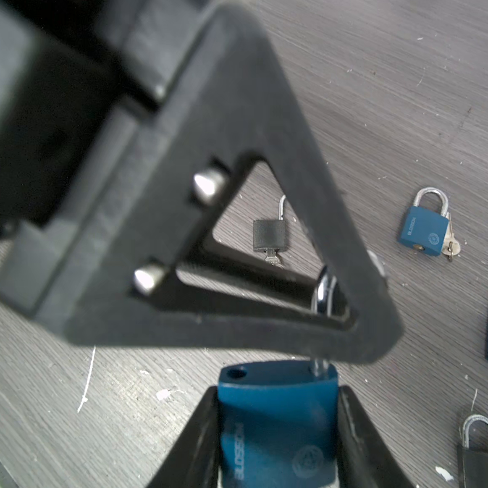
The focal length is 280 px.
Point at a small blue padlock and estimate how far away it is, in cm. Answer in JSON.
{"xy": [423, 231], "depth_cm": 26.0}
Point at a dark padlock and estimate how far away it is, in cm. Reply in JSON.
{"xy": [482, 465], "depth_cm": 20.5}
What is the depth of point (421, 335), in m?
0.246
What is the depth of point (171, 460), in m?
0.062
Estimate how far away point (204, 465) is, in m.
0.064
